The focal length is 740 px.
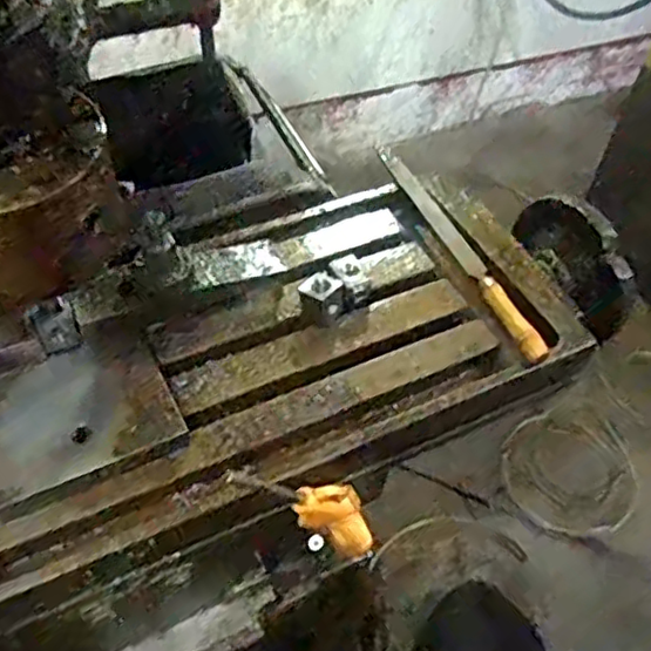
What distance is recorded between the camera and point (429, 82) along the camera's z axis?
209.7cm

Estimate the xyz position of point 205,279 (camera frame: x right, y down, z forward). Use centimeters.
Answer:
(-9.0, -3.5, 55.6)

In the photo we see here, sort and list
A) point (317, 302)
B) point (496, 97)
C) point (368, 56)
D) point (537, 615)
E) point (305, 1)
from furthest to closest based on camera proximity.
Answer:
point (496, 97) → point (368, 56) → point (305, 1) → point (537, 615) → point (317, 302)

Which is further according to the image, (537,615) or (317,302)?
(537,615)

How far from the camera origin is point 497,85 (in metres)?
2.17

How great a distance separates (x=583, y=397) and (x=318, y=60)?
3.465 ft

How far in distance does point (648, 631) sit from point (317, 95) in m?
1.45

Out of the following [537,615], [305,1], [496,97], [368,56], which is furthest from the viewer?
[496,97]

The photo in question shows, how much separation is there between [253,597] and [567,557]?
0.94 m

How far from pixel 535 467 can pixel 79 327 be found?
1.15 m

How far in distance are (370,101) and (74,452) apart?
175.5 centimetres

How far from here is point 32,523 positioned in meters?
0.47

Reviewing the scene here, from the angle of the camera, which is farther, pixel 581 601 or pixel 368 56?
pixel 368 56

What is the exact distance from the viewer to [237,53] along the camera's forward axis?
69.08 inches

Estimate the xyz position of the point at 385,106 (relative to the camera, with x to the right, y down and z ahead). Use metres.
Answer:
(0.171, -0.627, 2.104)

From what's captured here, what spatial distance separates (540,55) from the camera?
2152 mm

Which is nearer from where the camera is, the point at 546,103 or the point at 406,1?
the point at 406,1

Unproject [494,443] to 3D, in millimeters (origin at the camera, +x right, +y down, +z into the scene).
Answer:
(344, 241, 1499)

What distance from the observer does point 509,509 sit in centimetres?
143.5

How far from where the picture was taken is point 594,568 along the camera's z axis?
135.5 cm

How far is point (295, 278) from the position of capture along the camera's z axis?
0.62 meters

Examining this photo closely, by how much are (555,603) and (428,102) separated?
1.42 metres

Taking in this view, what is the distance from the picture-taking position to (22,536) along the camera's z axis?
467 millimetres
